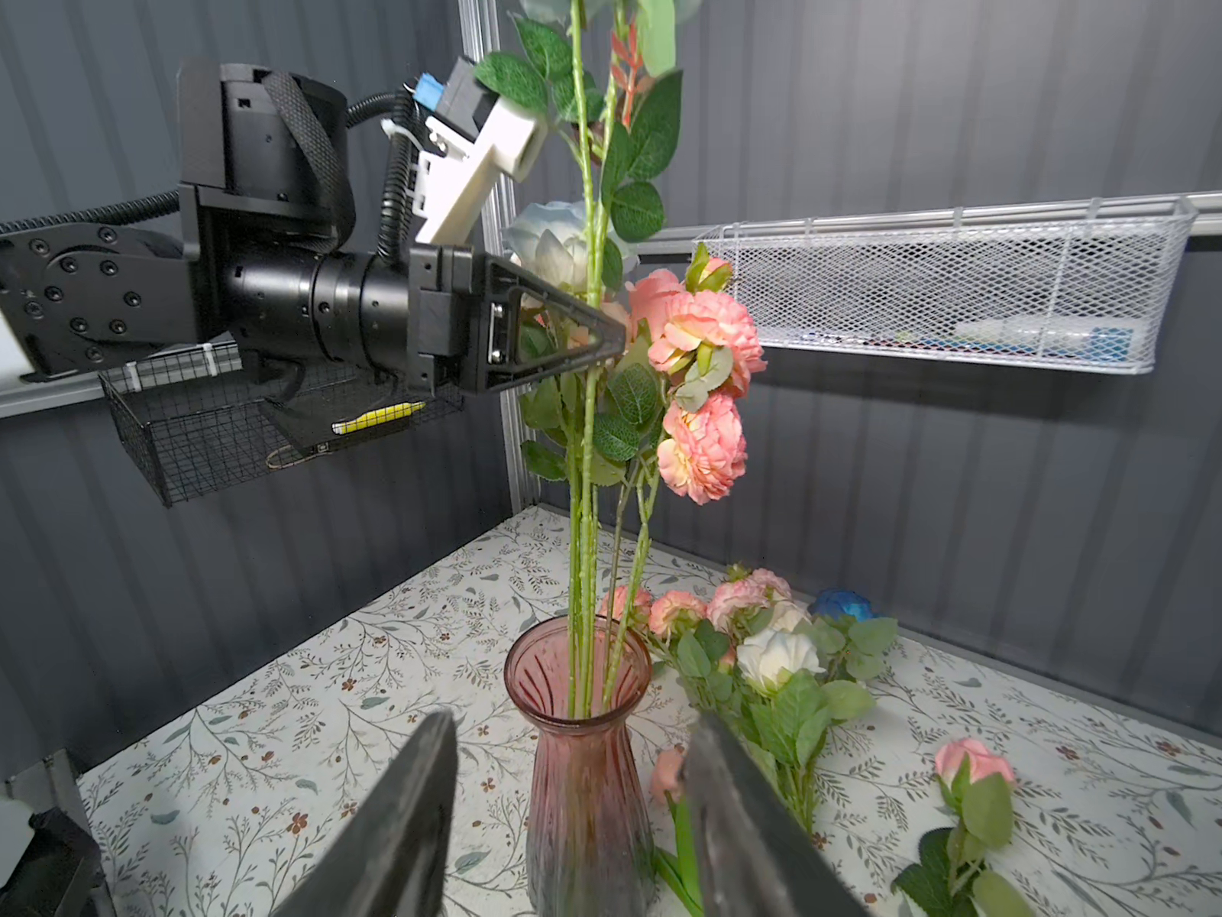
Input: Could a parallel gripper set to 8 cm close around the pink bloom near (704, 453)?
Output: yes
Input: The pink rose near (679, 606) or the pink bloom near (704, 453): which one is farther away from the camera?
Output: pink rose
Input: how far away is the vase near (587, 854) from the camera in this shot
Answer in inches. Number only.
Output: 13.8
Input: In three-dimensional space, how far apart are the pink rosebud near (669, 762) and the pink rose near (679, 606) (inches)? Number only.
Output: 7.2
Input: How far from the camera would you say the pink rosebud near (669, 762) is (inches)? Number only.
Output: 19.0
